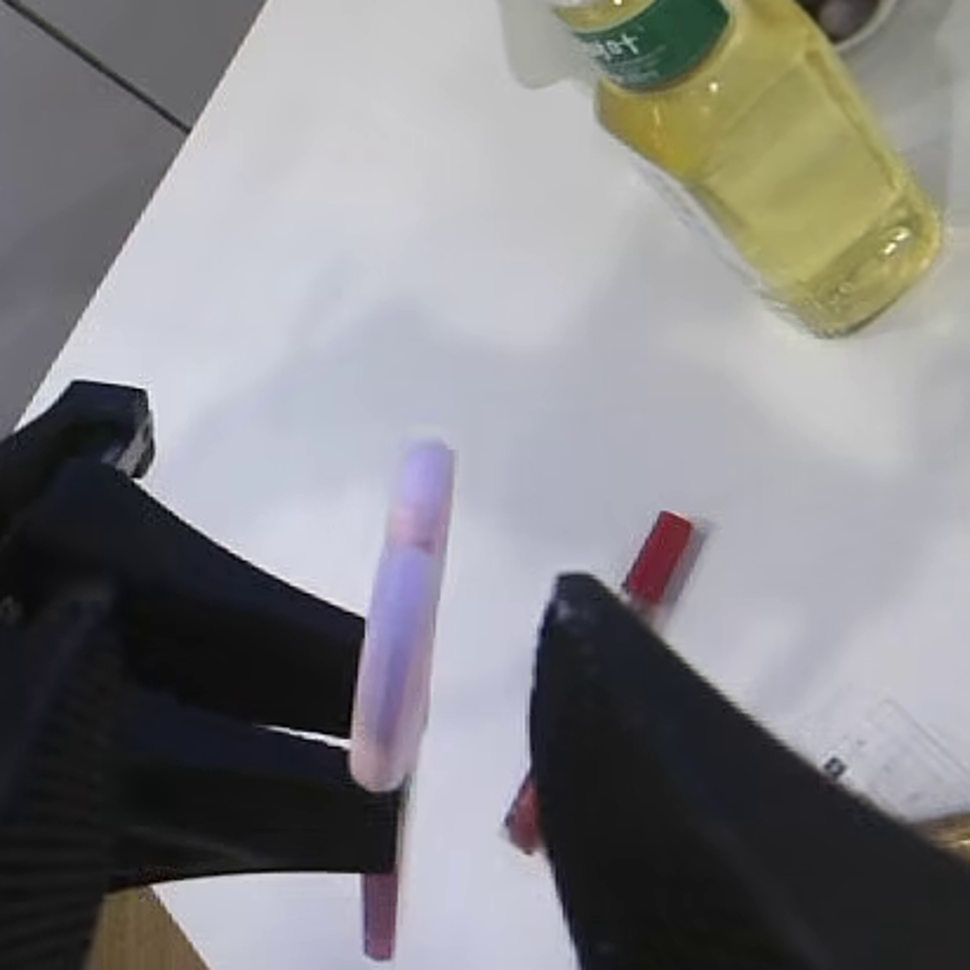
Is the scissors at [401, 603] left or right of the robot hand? Right, as far as I can tell.
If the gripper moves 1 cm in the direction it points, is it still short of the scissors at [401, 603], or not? yes
